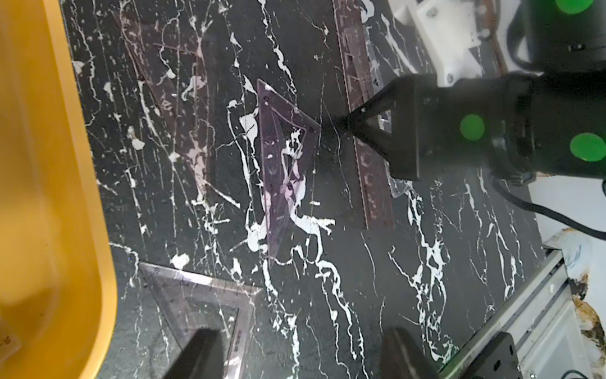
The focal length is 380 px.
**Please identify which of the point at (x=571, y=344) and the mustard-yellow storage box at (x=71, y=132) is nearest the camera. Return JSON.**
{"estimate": "mustard-yellow storage box at (x=71, y=132)"}

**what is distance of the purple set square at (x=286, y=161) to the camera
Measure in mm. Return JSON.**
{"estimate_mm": 295}

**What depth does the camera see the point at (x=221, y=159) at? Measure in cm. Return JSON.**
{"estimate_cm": 26.3}

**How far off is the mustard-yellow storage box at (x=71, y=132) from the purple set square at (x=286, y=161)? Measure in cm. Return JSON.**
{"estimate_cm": 16.3}

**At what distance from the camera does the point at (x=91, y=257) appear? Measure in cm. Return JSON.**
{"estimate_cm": 16.3}

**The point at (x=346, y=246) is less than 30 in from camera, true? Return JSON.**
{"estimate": true}

